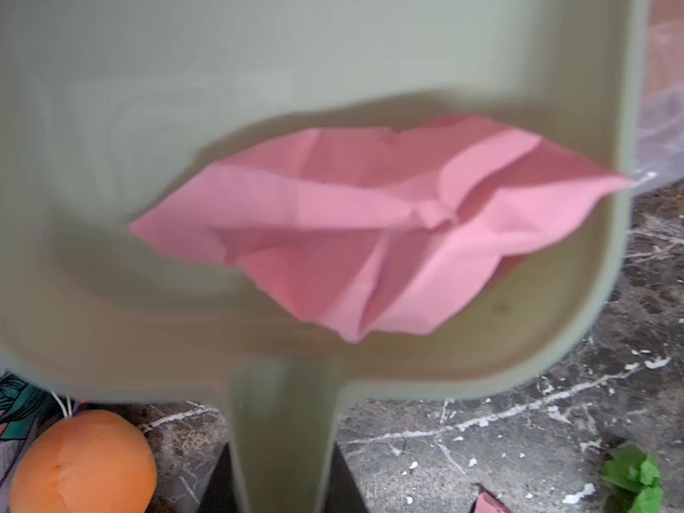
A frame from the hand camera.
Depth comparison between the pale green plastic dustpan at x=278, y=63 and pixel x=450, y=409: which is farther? pixel x=450, y=409
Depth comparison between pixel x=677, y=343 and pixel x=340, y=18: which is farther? pixel x=677, y=343
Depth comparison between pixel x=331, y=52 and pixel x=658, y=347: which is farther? pixel x=658, y=347
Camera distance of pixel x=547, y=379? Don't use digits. four hundred seven millimetres
